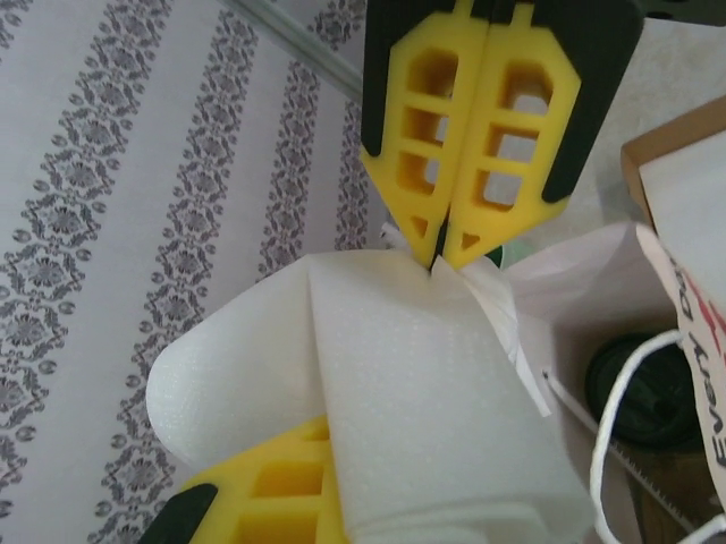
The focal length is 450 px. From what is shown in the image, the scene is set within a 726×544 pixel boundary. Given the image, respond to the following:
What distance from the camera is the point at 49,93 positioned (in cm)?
49.0

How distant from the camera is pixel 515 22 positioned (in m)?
0.084

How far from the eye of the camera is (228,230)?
60.3 cm

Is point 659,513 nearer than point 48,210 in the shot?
Yes

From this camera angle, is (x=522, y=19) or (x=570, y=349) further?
(x=570, y=349)

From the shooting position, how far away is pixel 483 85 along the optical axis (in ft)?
0.303

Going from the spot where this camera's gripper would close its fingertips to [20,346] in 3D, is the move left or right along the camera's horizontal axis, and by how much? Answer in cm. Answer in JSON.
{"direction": "left", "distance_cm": 31.3}

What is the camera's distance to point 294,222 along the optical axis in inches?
27.05

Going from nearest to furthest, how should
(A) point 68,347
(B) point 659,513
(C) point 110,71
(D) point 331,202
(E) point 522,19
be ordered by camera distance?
(E) point 522,19 < (B) point 659,513 < (A) point 68,347 < (C) point 110,71 < (D) point 331,202

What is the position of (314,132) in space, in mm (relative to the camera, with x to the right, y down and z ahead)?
(-70, -249, 773)

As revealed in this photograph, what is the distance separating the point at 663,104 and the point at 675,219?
14.9 cm

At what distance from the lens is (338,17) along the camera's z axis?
75.1 centimetres

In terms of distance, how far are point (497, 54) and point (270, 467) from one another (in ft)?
0.287

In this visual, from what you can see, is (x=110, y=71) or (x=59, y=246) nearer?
(x=59, y=246)

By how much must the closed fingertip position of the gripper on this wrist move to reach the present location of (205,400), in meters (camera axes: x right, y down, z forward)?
(-0.042, 0.000, 0.029)

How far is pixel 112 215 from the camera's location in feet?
1.649

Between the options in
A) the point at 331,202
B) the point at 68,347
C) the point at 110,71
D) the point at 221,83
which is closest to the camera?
the point at 68,347

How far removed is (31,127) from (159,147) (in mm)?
135

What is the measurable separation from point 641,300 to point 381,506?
332 millimetres

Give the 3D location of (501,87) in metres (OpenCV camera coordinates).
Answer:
(0.031, -0.039, 0.093)

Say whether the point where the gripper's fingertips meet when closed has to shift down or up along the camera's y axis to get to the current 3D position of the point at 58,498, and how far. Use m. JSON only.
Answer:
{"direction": "down", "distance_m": 0.168}

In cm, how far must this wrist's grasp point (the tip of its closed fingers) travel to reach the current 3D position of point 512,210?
6.2

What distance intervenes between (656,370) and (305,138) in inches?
23.80

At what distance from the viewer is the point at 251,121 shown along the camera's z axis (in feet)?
2.229

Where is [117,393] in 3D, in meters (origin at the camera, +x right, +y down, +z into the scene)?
(-0.245, 0.122, 0.456)

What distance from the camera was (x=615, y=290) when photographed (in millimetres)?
314

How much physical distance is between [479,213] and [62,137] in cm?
53.5
